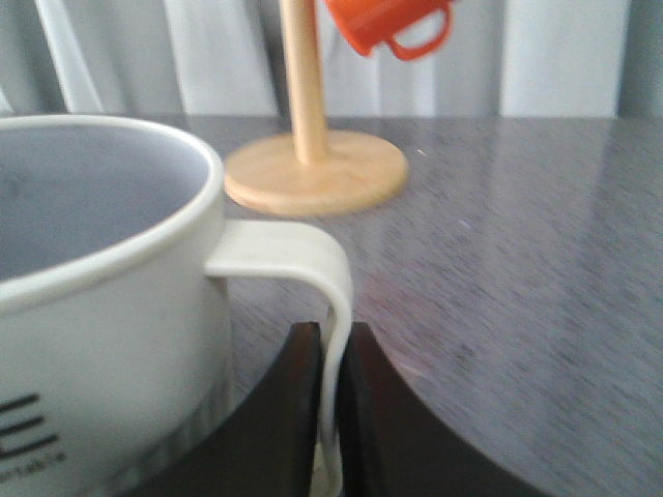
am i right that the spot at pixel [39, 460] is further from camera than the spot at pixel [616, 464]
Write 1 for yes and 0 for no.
0

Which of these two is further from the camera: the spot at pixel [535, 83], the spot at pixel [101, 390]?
the spot at pixel [535, 83]

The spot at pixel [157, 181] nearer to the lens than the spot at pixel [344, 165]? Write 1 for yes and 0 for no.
1

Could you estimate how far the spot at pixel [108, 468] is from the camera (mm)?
90 mm

